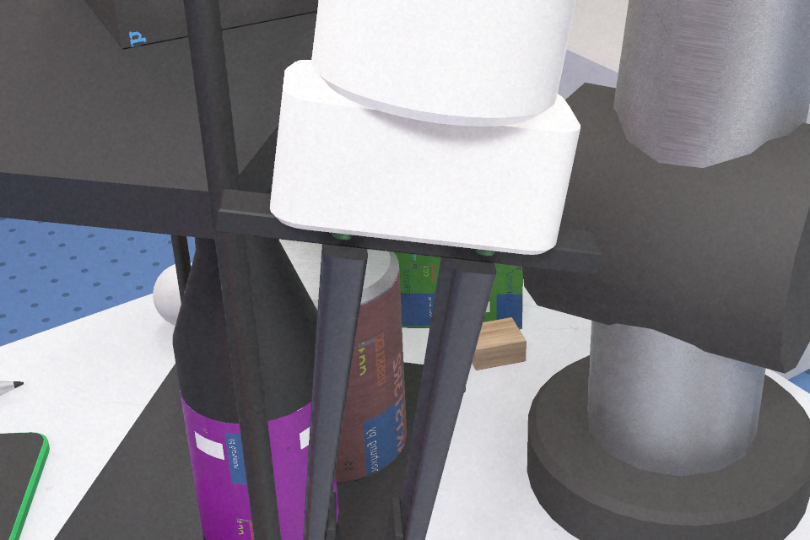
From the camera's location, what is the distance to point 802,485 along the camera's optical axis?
23.42 inches

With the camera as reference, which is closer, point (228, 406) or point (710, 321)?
point (228, 406)

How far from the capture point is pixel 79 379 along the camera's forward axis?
29.16 inches

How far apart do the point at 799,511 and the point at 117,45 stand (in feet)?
1.26

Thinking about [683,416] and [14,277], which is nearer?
[683,416]

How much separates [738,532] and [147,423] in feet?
1.02

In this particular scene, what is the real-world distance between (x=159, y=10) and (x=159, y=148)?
8.6cm

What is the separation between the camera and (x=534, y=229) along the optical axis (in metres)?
0.29

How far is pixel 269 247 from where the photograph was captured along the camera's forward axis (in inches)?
18.65

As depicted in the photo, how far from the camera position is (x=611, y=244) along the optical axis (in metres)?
0.54

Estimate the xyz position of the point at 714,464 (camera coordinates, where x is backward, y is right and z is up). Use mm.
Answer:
(-597, 146, -92)

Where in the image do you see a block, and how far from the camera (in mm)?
[499,344], 729 mm

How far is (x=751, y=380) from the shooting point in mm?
583

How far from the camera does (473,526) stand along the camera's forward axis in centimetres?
62.3

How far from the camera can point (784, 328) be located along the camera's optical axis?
51.7 centimetres

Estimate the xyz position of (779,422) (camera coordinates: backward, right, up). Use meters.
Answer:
(-0.629, 0.186, -0.076)

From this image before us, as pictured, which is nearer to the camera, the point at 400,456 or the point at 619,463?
the point at 619,463

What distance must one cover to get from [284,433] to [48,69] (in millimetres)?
167
